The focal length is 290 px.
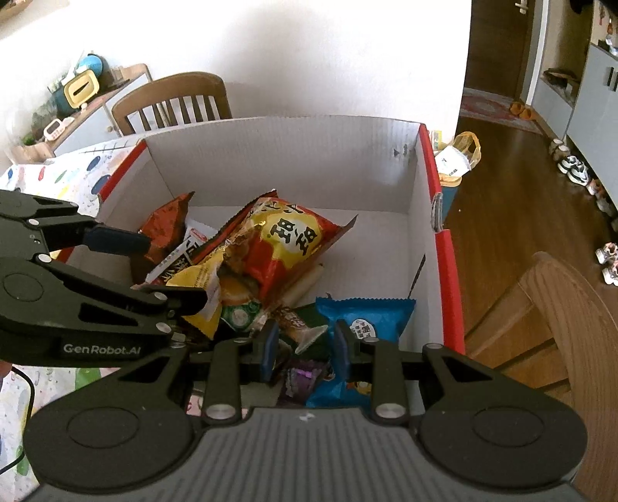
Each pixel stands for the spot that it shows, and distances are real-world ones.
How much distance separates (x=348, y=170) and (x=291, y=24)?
0.884 metres

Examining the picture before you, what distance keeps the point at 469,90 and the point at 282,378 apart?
2814mm

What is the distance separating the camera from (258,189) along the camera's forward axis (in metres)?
0.290

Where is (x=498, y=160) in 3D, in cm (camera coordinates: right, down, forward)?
(120.0, -60.4, 143.5)

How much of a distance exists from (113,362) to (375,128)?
23.2 centimetres

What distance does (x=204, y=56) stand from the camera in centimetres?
88.4

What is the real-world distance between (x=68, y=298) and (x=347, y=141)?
0.224 metres

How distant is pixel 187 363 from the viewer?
8.0 centimetres

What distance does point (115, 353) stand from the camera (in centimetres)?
8.3

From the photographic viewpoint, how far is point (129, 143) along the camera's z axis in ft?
1.581

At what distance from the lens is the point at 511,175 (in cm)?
135.2

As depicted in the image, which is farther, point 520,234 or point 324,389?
point 520,234

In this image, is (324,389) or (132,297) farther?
(324,389)

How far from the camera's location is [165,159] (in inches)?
10.73

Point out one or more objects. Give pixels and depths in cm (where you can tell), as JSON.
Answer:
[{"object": "blue pack", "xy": [363, 321], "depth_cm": 17.9}, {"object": "large red-and-yellow bag", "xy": [286, 239], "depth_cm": 20.4}, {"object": "orange-brown pack", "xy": [164, 228], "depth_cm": 24.1}, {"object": "small clear-wrapped brown snack", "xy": [297, 323]}, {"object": "wooden chair", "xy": [172, 89], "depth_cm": 68.1}]

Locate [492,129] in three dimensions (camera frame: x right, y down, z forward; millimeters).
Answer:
(1368, -946, 1647)

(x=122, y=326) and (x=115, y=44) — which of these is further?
(x=115, y=44)

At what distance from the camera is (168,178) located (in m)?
0.295
